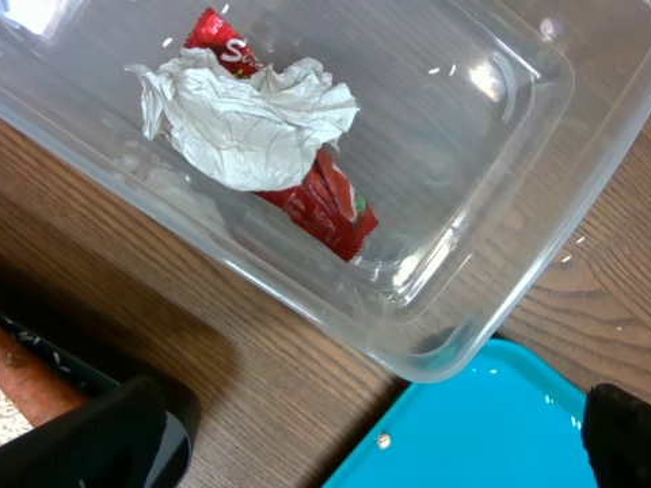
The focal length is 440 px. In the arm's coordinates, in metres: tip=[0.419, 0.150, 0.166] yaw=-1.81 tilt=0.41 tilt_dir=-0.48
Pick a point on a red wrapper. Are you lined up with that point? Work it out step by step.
Red wrapper: pixel (324, 205)
Spot straight below the gripper: (344, 285)
Error right in the picture ≈ -0.011 m
Error up in the picture ≈ 0.046 m
Picture right, in the arm's axes = (cos(yaw), sin(yaw)) = (cos(-1.81), sin(-1.81)) = (-0.237, -0.972)
Picture up, in the arm's axes = (-sin(yaw), cos(yaw)) = (0.972, -0.237)
Move = error right × picture right + error up × picture up = -0.011 × (-0.237, -0.972) + 0.046 × (0.972, -0.237) = (0.047, 0.000) m
Goal = tip + move = (0.419, 0.150) + (0.047, 0.000) = (0.466, 0.150) m
Length of the move = √(0.047² + 0.000²) = 0.047 m
Lined up (within 0.02 m)? 0.047 ≥ 0.02, so no
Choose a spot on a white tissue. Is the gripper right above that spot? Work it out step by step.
White tissue: pixel (252, 126)
Spot straight below the gripper: (344, 285)
Error right in the picture ≈ -0.043 m
Error up in the picture ≈ 0.081 m
Picture right, in the arm's axes = (cos(yaw), sin(yaw)) = (cos(-1.81), sin(-1.81)) = (-0.237, -0.972)
Picture up, in the arm's axes = (-sin(yaw), cos(yaw)) = (0.972, -0.237)
Move = error right × picture right + error up × picture up = -0.043 × (-0.237, -0.972) + 0.081 × (0.972, -0.237) = (0.089, 0.023) m
Goal = tip + move = (0.419, 0.150) + (0.089, 0.023) = (0.508, 0.173) m
Length of the move = √(0.089² + 0.023²) = 0.092 m
Lined up (within 0.02 m)? 0.092 ≥ 0.02, so no
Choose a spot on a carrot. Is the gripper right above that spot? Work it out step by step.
Carrot: pixel (44, 397)
Spot straight below the gripper: (344, 285)
Error right in the picture ≈ -0.157 m
Error up in the picture ≈ -0.056 m
Picture right, in the arm's axes = (cos(yaw), sin(yaw)) = (cos(-1.81), sin(-1.81)) = (-0.237, -0.972)
Picture up, in the arm's axes = (-sin(yaw), cos(yaw)) = (0.972, -0.237)
Move = error right × picture right + error up × picture up = -0.157 × (-0.237, -0.972) + (-0.056) × (0.972, -0.237) = (-0.017, 0.166) m
Goal = tip + move = (0.419, 0.150) + (-0.017, 0.166) = (0.402, 0.316) m
Length of the move = √((-0.017)² + 0.166²) = 0.167 m
Lined up (within 0.02 m)? 0.167 ≥ 0.02, so no
